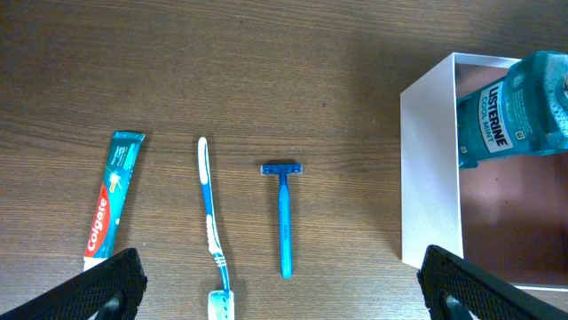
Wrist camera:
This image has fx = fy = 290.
If the camera were rotated 180 degrees about its viewing axis, would the toothpaste tube appear to the right of the gripper? Yes.
If the toothpaste tube were shoved to the right across the picture, would it head toward the edge or the middle? The middle.
